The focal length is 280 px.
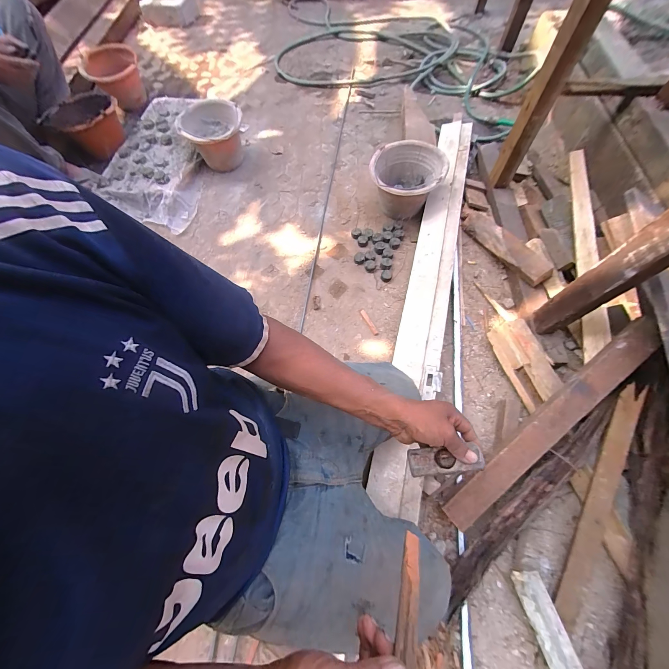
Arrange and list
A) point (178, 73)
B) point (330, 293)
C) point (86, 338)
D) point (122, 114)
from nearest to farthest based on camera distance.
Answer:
1. point (86, 338)
2. point (330, 293)
3. point (122, 114)
4. point (178, 73)

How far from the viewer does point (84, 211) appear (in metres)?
0.18

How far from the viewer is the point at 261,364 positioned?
0.38 meters

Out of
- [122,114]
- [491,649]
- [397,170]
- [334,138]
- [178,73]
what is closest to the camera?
[491,649]

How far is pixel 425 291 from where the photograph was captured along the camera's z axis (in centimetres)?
81.3

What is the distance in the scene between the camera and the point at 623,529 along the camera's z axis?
56.1 centimetres

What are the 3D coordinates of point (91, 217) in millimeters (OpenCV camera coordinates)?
(-157, -75, 181)

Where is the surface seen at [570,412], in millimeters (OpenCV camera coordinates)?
(488, 161, 581)

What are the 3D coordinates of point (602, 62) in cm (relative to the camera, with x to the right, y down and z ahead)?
(89.8, -91.0, 94.1)

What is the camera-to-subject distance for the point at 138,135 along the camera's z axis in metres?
1.19

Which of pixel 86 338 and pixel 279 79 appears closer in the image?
pixel 86 338

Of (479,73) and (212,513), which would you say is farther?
(479,73)

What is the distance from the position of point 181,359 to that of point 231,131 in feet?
4.08

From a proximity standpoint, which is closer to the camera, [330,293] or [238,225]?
[330,293]

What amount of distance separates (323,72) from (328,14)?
1.424 ft

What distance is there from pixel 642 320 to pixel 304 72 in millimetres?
2030

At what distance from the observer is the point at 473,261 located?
94.0cm

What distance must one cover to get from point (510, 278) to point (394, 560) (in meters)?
0.80

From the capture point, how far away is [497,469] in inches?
23.05

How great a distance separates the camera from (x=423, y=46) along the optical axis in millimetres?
1520

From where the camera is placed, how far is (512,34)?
1.33 m

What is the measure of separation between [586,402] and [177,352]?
74.8cm

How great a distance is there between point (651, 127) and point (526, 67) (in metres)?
0.71
